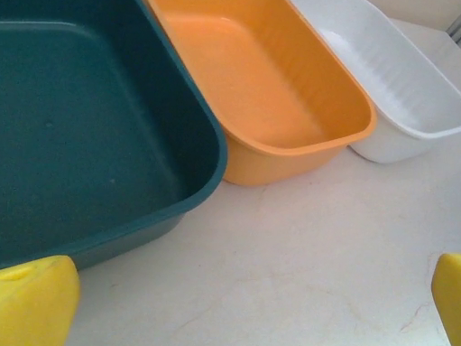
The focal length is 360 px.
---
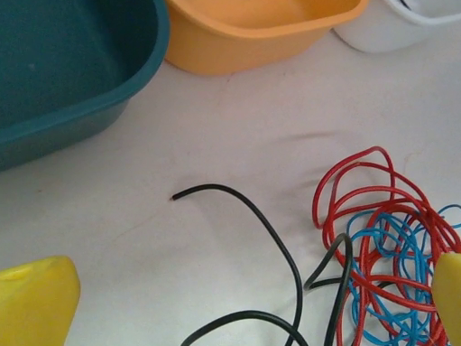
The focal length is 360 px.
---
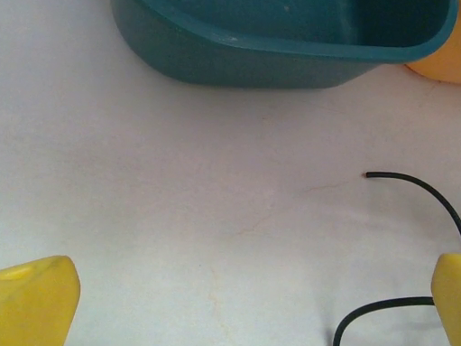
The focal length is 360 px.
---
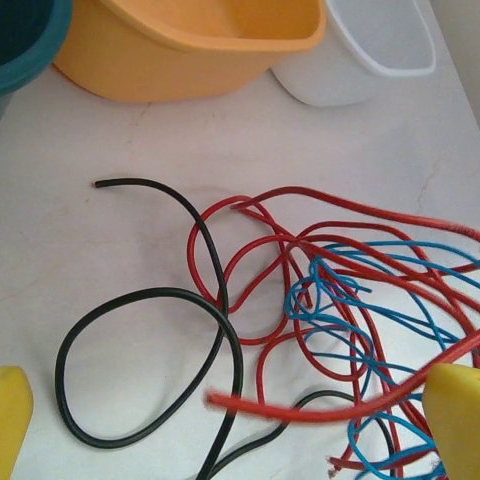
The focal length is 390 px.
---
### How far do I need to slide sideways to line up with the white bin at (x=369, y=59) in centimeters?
The left/right displacement of the white bin at (x=369, y=59) relative to the tool tip is 9.1 centimetres to the right.

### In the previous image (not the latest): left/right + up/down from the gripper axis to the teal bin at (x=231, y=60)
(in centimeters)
Pointing the fingers straight at the teal bin at (x=231, y=60) calls for a shift of 0.9 centimetres to the left and 4.1 centimetres up.

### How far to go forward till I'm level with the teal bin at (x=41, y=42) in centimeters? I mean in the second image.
Along the gripper's pointing direction, the teal bin at (x=41, y=42) lies ahead of the fingertips by 13.5 centimetres.

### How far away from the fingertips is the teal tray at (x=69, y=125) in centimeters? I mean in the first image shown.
The distance separating the teal tray at (x=69, y=125) from the fingertips is 21.6 centimetres.

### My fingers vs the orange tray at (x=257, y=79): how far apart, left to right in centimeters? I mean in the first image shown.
The left/right displacement of the orange tray at (x=257, y=79) relative to the tool tip is 0.6 centimetres to the right.

